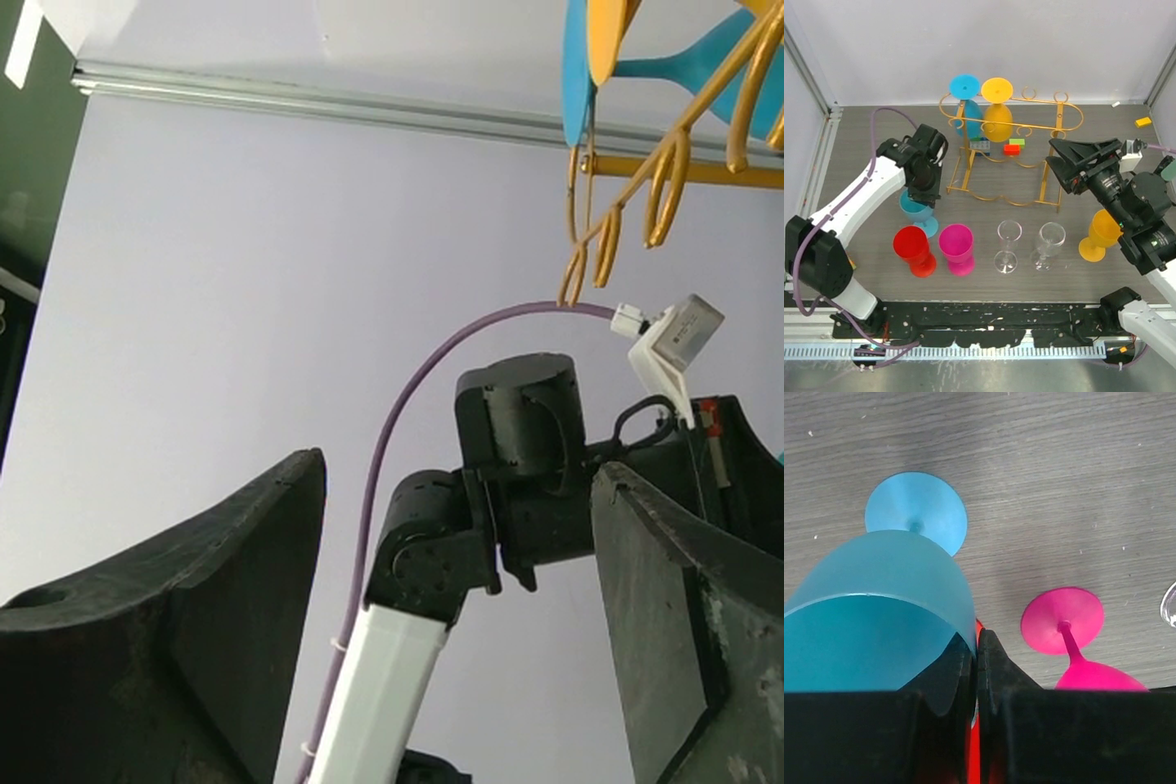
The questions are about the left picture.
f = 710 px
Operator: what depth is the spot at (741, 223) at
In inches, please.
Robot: 35.4in
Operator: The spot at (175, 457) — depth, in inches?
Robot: 35.0in
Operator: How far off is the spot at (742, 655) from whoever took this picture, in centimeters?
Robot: 6.5cm
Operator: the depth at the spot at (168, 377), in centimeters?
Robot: 90.8cm
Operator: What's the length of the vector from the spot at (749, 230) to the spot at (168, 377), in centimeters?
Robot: 77.5cm
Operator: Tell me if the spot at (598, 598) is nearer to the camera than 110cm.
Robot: Yes
